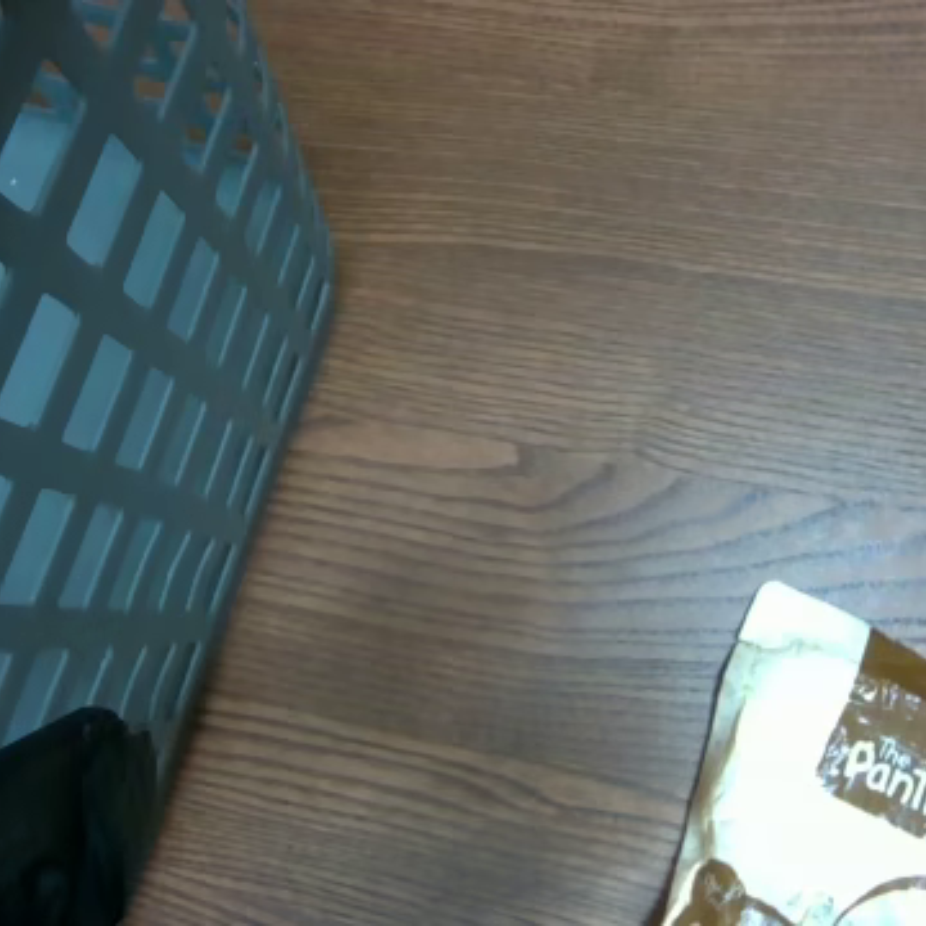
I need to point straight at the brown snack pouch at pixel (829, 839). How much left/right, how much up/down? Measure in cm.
10.8cm right / 18.5cm down.

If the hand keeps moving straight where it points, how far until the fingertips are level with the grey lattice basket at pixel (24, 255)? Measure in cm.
About 9.4cm.

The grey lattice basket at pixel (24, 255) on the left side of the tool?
Yes.

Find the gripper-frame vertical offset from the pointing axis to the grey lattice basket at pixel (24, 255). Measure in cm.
3.7cm up.

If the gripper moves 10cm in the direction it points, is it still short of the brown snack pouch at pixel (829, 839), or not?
Yes.

